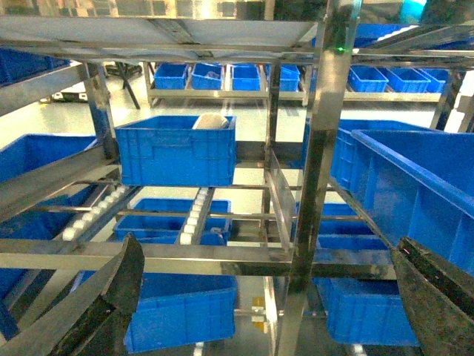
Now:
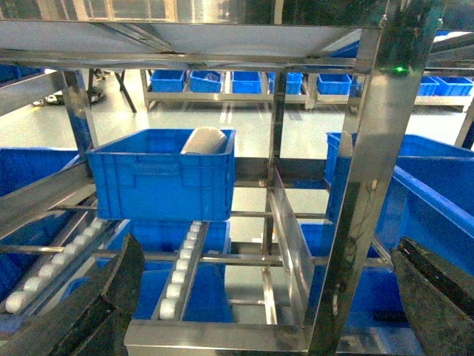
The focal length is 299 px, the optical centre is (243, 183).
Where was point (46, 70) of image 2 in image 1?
[72, 63]
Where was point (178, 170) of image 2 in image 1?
[190, 143]
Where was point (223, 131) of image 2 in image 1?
[225, 117]
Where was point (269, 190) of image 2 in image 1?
[266, 170]
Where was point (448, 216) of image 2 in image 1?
[395, 163]
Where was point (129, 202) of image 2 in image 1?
[148, 171]
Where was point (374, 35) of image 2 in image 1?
[322, 27]
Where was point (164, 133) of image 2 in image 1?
[173, 119]
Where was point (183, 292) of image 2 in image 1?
[196, 231]
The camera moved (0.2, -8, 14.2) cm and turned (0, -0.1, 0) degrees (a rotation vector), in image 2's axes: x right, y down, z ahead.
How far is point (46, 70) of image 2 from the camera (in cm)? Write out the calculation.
Match in image 1: (72, 63)
Lens distortion: small
With the camera's turn undone = (72, 63) rotated by (0, 0.1, 0) degrees = (73, 63)
Parallax in x = 73 − 46 = 27 px
Pixels from centre = 73 − 243 = -170 px
Depth = (focal length × move right − pixels from centre × move ahead) / parallax = (299 × 0.2 − (-170) × 14.2) / 27 = (59.8 − (-2414)) / 27 = 2473.8 / 27 = 91.6 cm
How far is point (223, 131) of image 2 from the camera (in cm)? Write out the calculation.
Match in image 1: (225, 117)
Lens distortion: small
With the camera's turn undone = (225, 117) rotated by (0, 0.1, 0) degrees = (226, 117)
Parallax in y = 117 − 131 = -14 px
Pixels from centre = 117 − 183 = -66 px
Depth = (focal length × move down − pixels from centre × move ahead) / parallax = (299 × (-8) − (-66) × 14.2) / (-14) = (-2392 − (-937.2)) / (-14) = -1454.8 / (-14) = 103.9 cm
